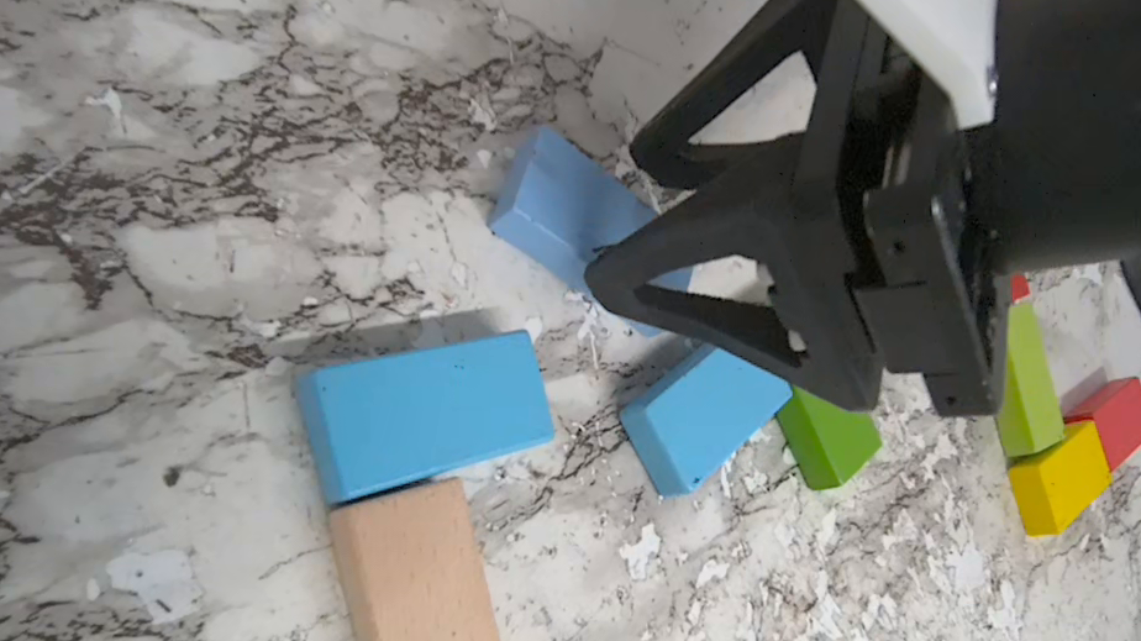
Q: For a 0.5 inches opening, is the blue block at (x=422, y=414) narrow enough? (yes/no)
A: no
